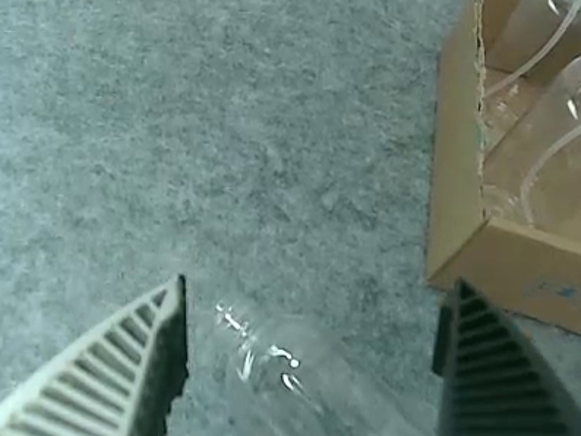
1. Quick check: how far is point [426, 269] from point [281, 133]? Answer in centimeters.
10.3 centimeters
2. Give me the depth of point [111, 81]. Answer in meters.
0.343 meters
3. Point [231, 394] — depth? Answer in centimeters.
27.1 centimeters
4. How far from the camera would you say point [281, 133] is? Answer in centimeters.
35.1 centimeters
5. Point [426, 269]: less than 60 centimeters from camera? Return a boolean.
true
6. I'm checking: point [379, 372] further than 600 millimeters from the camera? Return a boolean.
false
